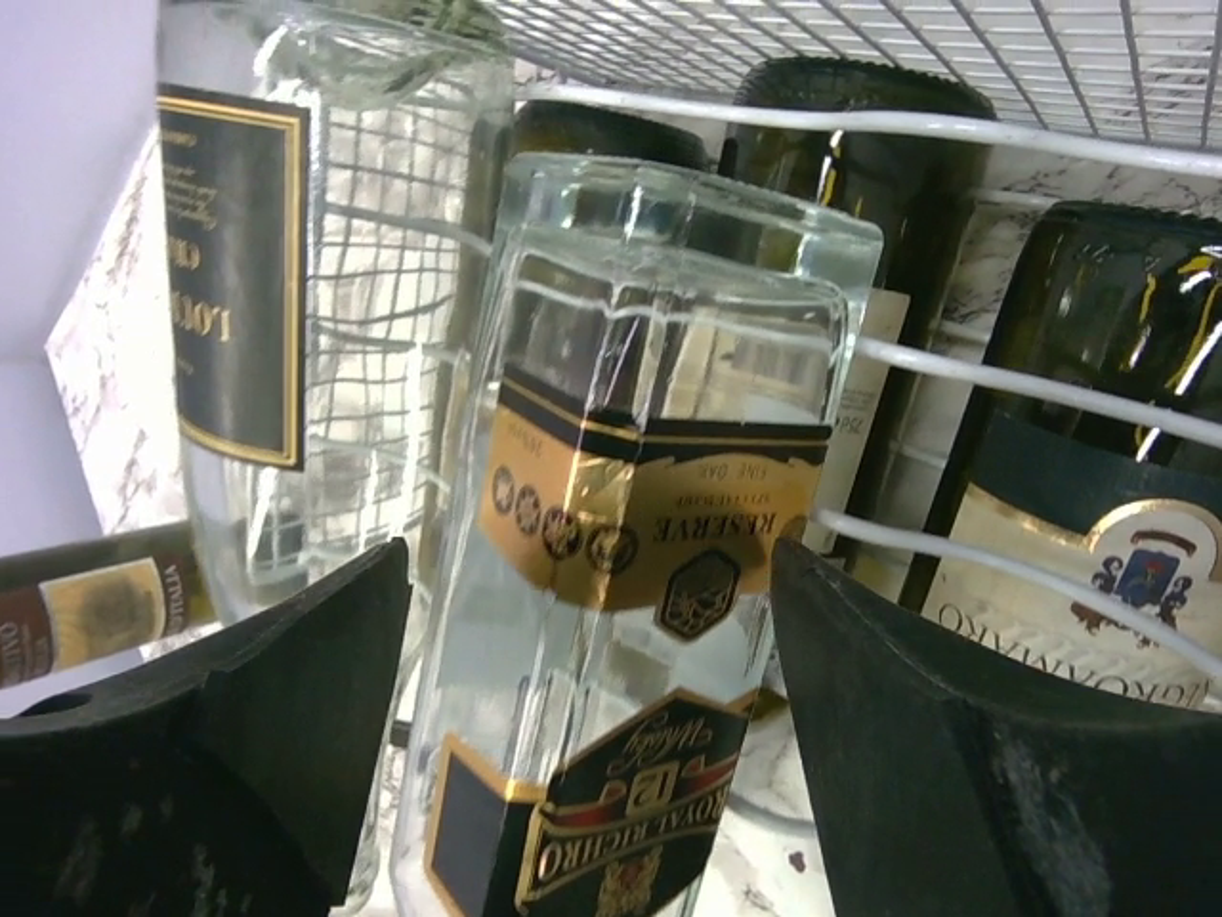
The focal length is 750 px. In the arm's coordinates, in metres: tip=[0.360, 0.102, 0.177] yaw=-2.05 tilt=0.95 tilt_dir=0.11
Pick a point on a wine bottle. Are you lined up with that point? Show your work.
Wine bottle: pixel (1104, 501)
Spot straight below the gripper: (587, 562)
Error right in the picture ~ 0.081 m
Error up in the picture ~ 0.009 m
Picture right, in the arm's axes = (cos(yaw), sin(yaw)) = (cos(-2.05), sin(-2.05)) = (-0.461, -0.887)
Picture up, in the arm's axes = (-sin(yaw), cos(yaw)) = (0.887, -0.461)
Move = error right * picture right + error up * picture up = 0.081 * (-0.461, -0.887) + 0.009 * (0.887, -0.461) = (-0.029, -0.076) m
New position = tip + move = (0.360, 0.102) + (-0.029, -0.076) = (0.331, 0.026) m
Distance to move = sqrt((-0.029)**2 + (-0.076)**2) = 0.081 m
Lined up (within 0.02 m)? 0.081 >= 0.02, so no
